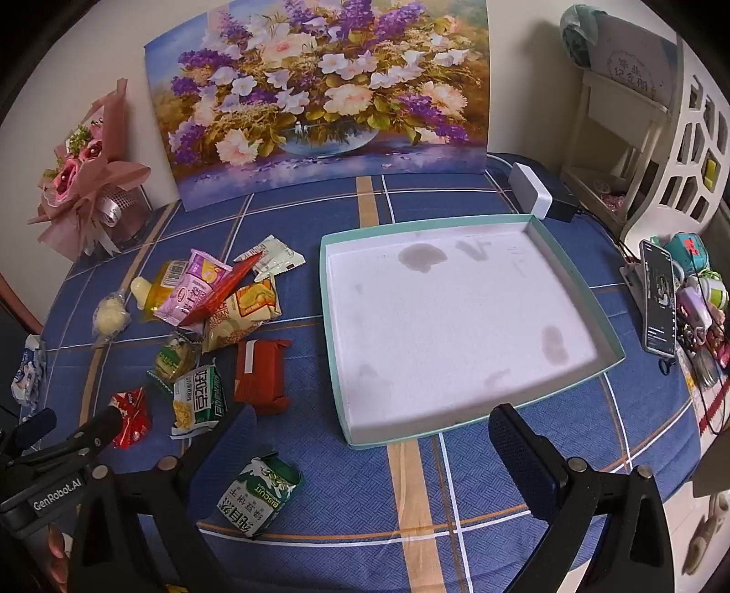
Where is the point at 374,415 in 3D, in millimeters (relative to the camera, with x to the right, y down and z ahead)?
(5, 80, 226)

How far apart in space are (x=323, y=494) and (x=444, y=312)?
205 mm

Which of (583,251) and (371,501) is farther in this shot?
(583,251)

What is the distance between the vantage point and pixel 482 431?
212 millimetres

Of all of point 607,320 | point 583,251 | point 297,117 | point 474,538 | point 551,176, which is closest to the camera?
point 474,538

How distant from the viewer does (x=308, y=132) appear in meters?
0.378

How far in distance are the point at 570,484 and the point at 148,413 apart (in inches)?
14.02

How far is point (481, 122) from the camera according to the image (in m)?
0.368

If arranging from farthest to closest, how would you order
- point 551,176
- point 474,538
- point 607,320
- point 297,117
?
point 551,176, point 297,117, point 607,320, point 474,538

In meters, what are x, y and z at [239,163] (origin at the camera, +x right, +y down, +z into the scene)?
(-0.229, -0.278, 0.400)

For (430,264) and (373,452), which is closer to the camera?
(373,452)

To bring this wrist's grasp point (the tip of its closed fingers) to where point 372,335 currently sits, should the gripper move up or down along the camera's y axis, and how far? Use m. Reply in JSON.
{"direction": "up", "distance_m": 0.023}

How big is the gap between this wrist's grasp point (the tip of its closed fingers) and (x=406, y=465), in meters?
0.112

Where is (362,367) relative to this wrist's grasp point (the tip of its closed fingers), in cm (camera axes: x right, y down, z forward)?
(-0.7, 0.6, 12.2)

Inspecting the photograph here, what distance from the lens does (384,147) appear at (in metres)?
0.406

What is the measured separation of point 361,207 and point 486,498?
0.390 m

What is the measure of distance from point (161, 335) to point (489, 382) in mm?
382

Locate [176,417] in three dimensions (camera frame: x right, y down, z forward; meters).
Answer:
(-0.182, 0.092, 0.208)

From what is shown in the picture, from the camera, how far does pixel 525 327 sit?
261mm

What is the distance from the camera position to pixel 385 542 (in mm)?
168

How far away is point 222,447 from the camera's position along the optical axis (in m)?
0.074

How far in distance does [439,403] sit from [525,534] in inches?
5.83

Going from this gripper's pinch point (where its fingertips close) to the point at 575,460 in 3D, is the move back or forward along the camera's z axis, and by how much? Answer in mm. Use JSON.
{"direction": "back", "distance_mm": 69}

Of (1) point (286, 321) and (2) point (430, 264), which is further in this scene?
(2) point (430, 264)

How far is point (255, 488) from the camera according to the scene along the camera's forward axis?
0.557 feet

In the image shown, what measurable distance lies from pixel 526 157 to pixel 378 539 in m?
0.739

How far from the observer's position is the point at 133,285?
29.7cm
